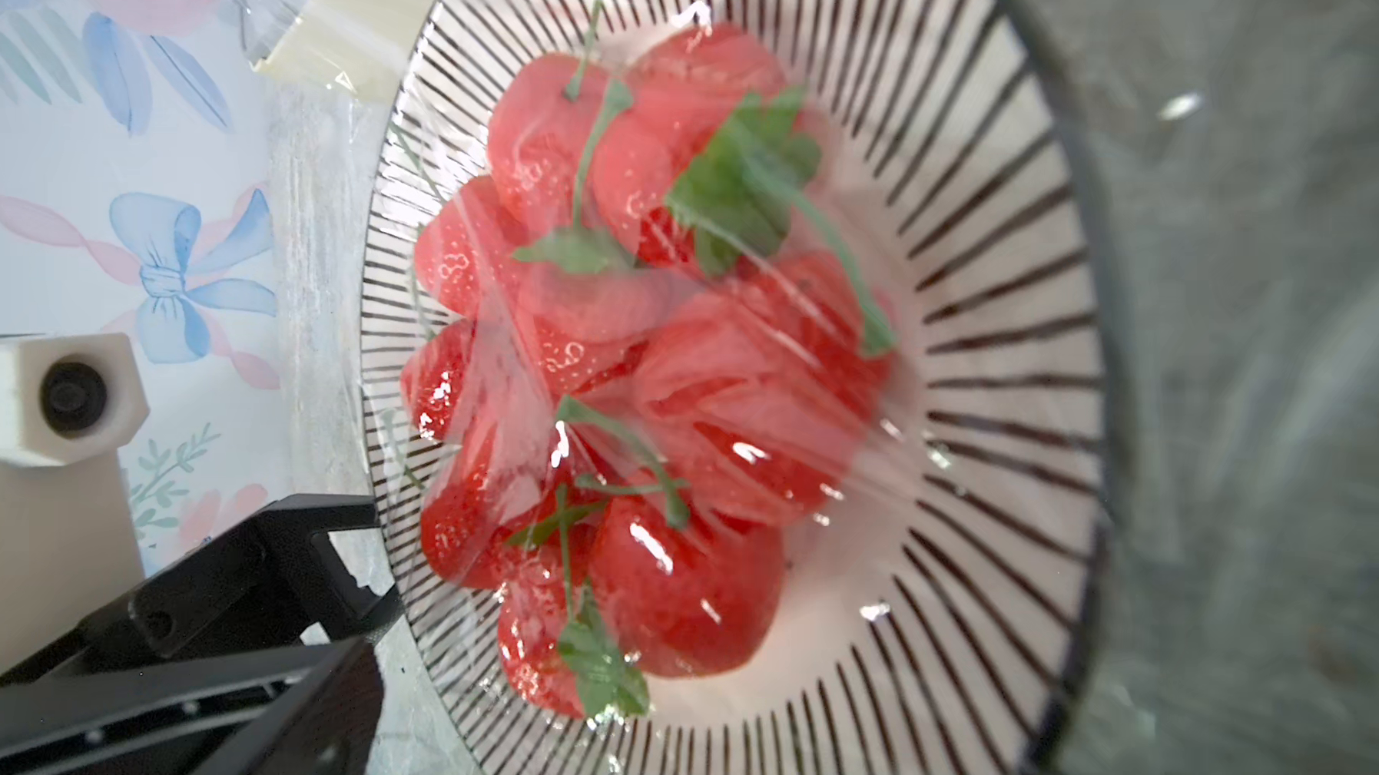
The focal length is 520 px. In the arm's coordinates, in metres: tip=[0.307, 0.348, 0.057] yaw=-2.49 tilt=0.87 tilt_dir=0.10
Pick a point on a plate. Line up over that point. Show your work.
Plate: pixel (901, 697)
Where the gripper would land: (660, 655)
Gap right in the picture ≈ 0.035 m
Gap up in the picture ≈ -0.004 m
Picture right, in the arm's axes = (cos(yaw), sin(yaw)) = (cos(-2.49), sin(-2.49)) = (-0.795, -0.606)
Picture up, in the arm's axes = (-sin(yaw), cos(yaw)) = (0.606, -0.795)
Move = gap right × picture right + gap up × picture up = 0.035 × (-0.795, -0.606) + (-0.004) × (0.606, -0.795) = (-0.030, -0.018) m
New position = tip + move = (0.307, 0.348) + (-0.030, -0.018) = (0.277, 0.330) m
Length of the move = √((-0.030)² + (-0.018)²) = 0.035 m
Lined up to begin with (within 0.02 m)? 0.035 ≥ 0.02, so no
